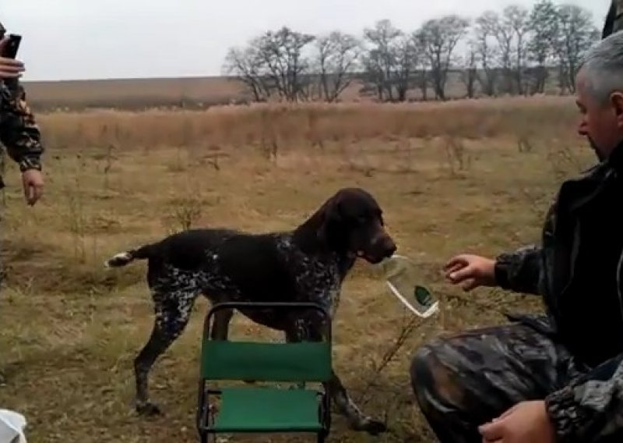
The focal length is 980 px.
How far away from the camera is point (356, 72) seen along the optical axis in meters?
3.59

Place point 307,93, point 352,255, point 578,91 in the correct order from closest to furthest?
point 578,91 → point 352,255 → point 307,93

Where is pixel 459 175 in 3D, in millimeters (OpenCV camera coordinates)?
(610, -188, 4066)

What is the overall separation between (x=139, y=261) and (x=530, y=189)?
5.28 ft

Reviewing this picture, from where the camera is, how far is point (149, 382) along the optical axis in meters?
3.33

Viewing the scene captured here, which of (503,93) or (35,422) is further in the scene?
(503,93)

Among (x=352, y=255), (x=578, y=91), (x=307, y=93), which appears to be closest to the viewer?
(x=578, y=91)

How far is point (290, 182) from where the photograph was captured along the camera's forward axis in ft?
13.2

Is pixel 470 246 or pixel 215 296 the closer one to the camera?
pixel 215 296

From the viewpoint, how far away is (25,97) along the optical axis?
118 inches

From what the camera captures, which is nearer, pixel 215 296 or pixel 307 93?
pixel 215 296

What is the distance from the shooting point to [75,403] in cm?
321

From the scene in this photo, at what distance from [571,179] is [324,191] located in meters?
2.33

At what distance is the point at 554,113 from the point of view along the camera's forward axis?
3684 mm

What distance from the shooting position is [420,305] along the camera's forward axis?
299 centimetres

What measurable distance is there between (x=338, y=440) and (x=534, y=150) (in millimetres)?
1528

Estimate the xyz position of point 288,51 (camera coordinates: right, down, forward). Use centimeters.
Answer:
(-8, -62, 360)

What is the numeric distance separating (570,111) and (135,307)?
1.87 meters

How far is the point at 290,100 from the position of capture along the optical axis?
369 cm

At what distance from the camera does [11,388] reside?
10.9 feet

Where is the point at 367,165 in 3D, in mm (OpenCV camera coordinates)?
(229, -226, 3996)

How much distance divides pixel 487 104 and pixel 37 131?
66.3 inches

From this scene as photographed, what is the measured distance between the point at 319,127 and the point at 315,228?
102 centimetres
